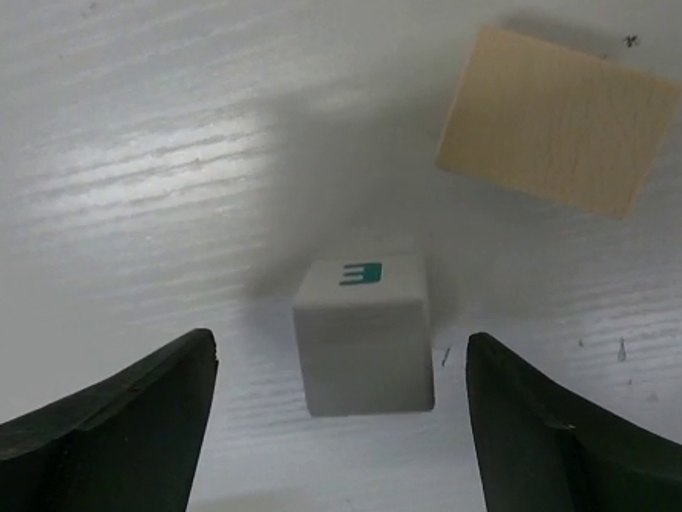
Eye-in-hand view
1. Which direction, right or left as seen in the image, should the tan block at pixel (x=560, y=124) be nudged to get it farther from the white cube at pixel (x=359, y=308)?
Right.
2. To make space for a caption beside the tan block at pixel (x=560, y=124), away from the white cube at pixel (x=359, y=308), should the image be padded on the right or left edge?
Right.
